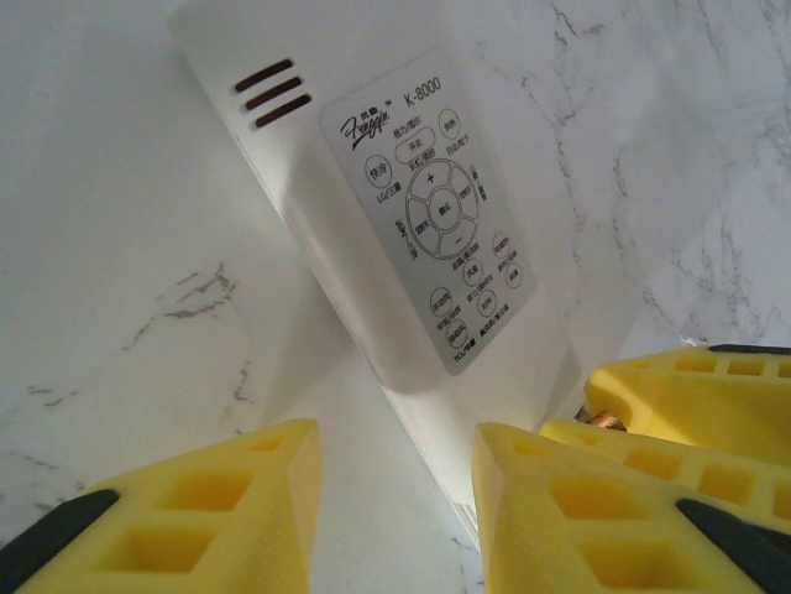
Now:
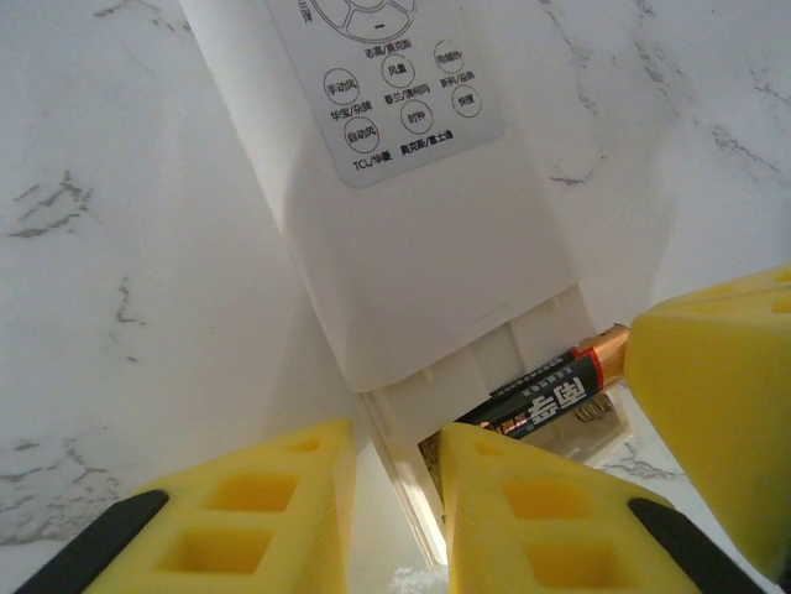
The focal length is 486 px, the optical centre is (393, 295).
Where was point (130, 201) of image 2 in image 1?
[264, 295]
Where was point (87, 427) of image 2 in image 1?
hidden
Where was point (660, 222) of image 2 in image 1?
[601, 354]
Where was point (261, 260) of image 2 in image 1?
[347, 357]
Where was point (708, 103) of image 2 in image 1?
[644, 268]
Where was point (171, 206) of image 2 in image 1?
[293, 304]
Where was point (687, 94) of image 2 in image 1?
[634, 260]
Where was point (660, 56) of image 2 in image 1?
[625, 229]
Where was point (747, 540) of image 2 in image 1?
out of view
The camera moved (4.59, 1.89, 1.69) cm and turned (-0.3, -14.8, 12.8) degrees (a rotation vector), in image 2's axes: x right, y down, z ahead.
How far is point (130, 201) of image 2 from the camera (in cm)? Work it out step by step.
Same point in image 1: (264, 295)
Lens distortion: small
Corrected for the turn = (264, 295) rotated by (0.3, 14.8, -12.8) degrees = (394, 306)
Shift in x = 394 - 130 = 264 px
Pixels from centre = 394 - 393 = 1 px
Depth = (focal length × move right - pixels from centre × move ahead) / shift = (486 × 4.59 - 1 × 1.69) / 264 = (2230.74 - 1.69) / 264 = 2229.05 / 264 = 8.4 cm
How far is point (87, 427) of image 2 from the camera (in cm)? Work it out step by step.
Same point in image 1: hidden, so can't triangulate
Depth ≈ 7.9 cm
